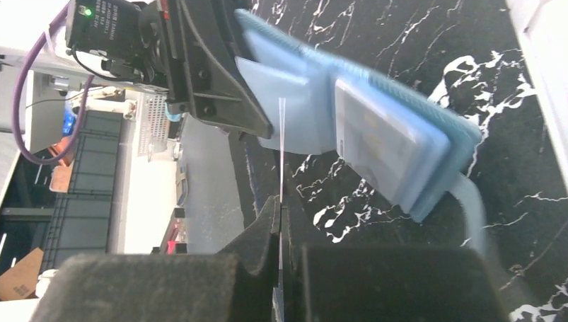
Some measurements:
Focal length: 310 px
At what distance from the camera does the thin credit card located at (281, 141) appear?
21.2 centimetres

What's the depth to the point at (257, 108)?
21.2 centimetres

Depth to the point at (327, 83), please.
17.1 centimetres

